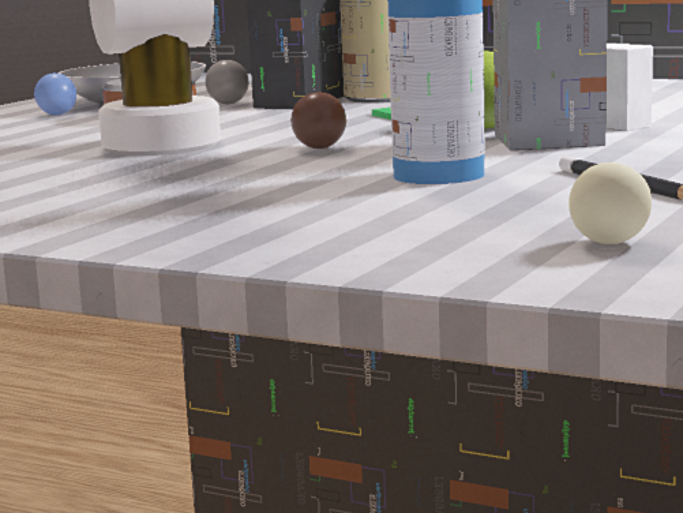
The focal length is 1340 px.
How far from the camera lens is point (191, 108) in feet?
3.394

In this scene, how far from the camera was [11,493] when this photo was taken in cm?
220.7

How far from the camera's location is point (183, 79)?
3.437 feet

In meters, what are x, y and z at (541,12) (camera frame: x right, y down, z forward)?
(0.143, -0.173, 0.959)

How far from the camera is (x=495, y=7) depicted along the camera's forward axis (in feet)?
3.329

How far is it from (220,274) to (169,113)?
1.262 ft

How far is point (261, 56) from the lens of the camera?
1259 mm

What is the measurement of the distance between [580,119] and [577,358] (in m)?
0.428

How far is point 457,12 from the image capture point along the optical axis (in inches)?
33.30

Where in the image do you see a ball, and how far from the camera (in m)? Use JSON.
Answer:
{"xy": [610, 203], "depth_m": 0.669}

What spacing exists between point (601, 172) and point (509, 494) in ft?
3.068

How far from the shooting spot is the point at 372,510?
1650 millimetres

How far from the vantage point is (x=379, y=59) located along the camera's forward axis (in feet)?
4.143

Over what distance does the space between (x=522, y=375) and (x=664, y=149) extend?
0.589 m

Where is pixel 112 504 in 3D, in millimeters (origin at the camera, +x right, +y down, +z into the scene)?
(-368, 398, 2148)
